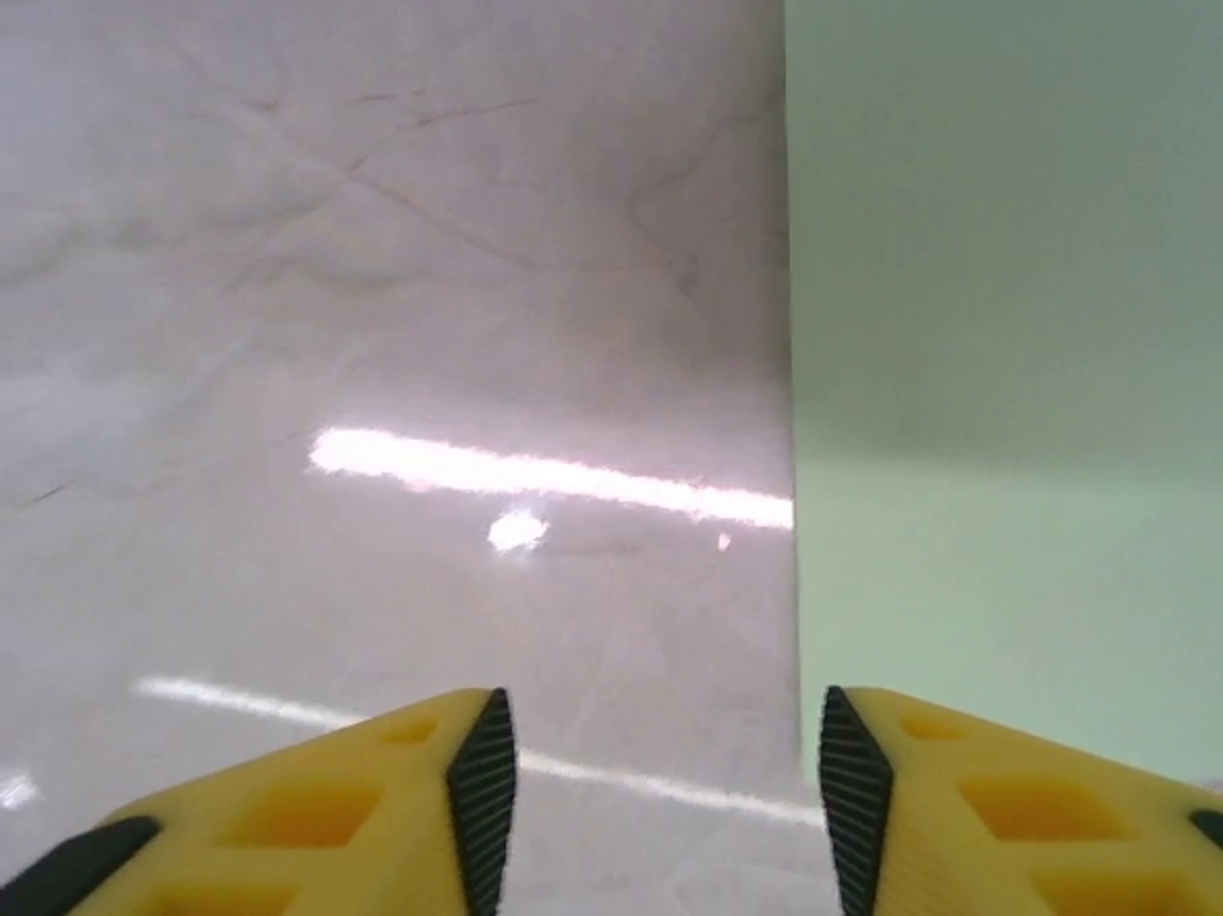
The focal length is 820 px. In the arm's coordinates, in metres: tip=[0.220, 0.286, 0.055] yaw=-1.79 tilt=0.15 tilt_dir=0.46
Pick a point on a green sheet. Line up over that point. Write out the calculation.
Green sheet: pixel (1058, 123)
Going straight down, the gripper lands at: (690, 536)
Error right in the image ≈ 0.049 m
Error up in the image ≈ 0.064 m
Image right, in the arm's axes = (cos(yaw), sin(yaw)) = (cos(-1.79), sin(-1.79)) = (-0.217, -0.976)
Image up, in the arm's axes = (-sin(yaw), cos(yaw)) = (0.976, -0.217)
Move = error right * image right + error up * image up = 0.049 * (-0.217, -0.976) + 0.064 * (0.976, -0.217) = (0.052, -0.062) m
Goal = tip + move = (0.220, 0.286) + (0.052, -0.062) = (0.272, 0.224) m
Distance to move = sqrt(0.052^2 + (-0.062)^2) = 0.081 m
Lined up before the move (within 0.02 m)? 0.081 >= 0.02, so no
